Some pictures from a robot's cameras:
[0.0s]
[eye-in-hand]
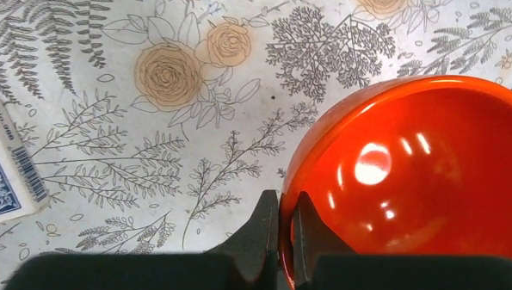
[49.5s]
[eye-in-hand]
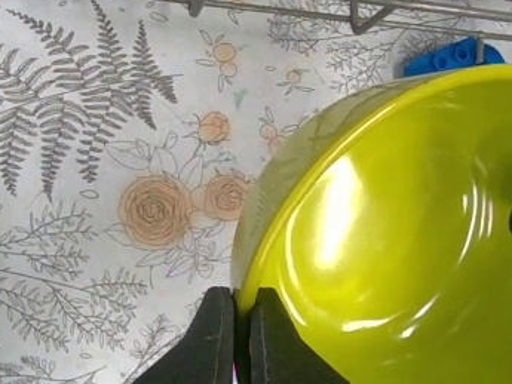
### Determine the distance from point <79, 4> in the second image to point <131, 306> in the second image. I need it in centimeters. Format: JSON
{"answer_cm": 16.4}

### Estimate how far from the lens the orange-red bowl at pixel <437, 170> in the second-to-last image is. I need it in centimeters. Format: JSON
{"answer_cm": 16.3}

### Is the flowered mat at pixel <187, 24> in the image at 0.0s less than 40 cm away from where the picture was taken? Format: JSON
{"answer": true}

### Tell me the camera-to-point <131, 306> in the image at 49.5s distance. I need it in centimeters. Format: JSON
{"answer_cm": 33.7}

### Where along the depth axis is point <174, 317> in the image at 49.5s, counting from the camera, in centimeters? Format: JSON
{"answer_cm": 34.3}

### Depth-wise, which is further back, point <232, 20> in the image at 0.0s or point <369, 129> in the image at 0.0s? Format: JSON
{"answer": "point <232, 20> in the image at 0.0s"}

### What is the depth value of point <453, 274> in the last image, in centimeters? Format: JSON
{"answer_cm": 19.7}

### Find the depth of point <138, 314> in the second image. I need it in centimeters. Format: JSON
{"answer_cm": 33.7}

